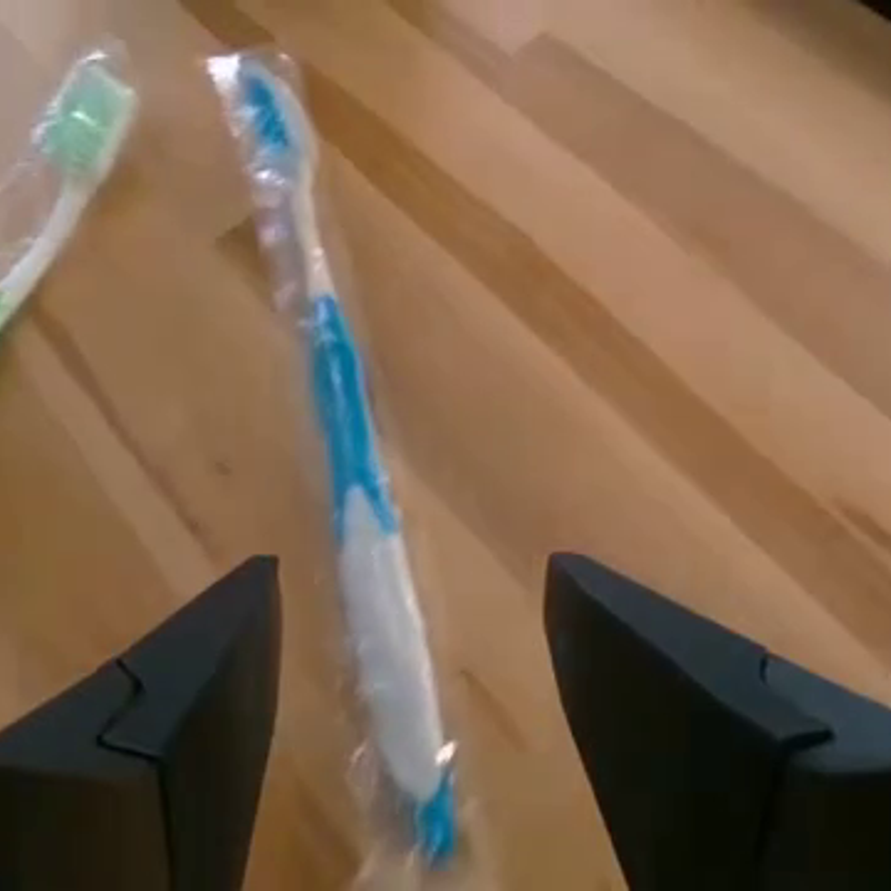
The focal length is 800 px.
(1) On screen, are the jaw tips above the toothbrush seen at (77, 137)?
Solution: No
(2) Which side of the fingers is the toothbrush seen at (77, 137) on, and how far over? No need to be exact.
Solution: 3 inches to the left
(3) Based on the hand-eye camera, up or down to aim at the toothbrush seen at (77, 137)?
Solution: Up
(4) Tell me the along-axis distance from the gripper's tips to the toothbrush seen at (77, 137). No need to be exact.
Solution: About 5 inches
